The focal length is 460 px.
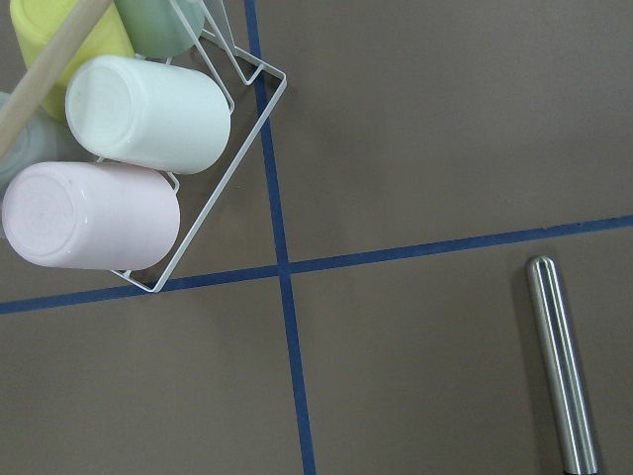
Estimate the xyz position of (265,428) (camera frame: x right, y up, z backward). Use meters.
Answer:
(-0.043, -0.157, -0.383)

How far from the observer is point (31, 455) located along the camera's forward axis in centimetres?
38.0

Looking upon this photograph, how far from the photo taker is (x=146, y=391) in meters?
0.388

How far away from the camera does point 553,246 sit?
406 mm

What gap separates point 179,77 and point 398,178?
209 mm

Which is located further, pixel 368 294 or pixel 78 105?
pixel 368 294

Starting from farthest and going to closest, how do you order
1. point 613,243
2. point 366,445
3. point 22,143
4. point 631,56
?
point 631,56 > point 613,243 > point 366,445 > point 22,143

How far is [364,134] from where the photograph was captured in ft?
1.384

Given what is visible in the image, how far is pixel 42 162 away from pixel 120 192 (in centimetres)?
4.2

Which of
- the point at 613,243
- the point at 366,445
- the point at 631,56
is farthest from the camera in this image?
the point at 631,56

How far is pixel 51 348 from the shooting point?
394 mm

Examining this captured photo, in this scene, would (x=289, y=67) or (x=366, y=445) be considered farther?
(x=289, y=67)

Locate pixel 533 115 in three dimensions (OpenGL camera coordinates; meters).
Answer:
(0.200, 0.115, -0.424)

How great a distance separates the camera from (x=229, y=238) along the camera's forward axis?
0.408 metres

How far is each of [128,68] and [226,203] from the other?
0.170 meters

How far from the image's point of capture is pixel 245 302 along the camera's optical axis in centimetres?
39.9

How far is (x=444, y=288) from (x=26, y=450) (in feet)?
1.242

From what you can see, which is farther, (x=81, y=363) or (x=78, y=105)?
(x=81, y=363)

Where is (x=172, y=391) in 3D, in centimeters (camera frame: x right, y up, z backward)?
(-12.2, -12.7, -38.8)

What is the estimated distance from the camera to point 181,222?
0.409 metres

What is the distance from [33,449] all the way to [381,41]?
0.473m

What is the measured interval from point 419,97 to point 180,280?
0.273 m

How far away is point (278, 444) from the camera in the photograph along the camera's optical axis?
38.1 cm
